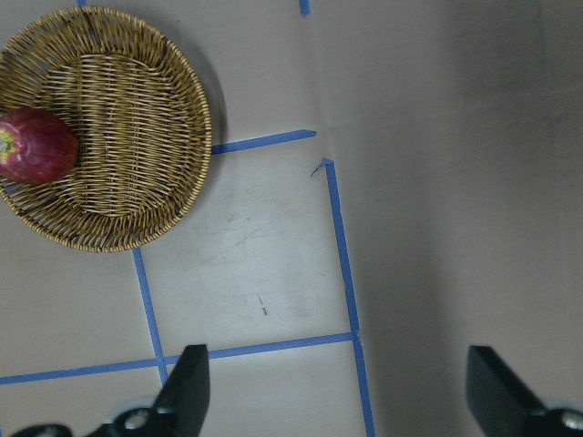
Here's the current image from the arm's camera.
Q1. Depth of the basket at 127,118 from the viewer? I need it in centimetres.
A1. 47cm

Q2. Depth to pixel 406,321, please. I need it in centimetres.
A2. 50cm

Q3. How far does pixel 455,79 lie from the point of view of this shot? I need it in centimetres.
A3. 45cm

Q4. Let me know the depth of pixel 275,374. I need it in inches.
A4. 20in

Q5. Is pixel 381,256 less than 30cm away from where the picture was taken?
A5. no

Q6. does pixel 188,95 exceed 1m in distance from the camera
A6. no

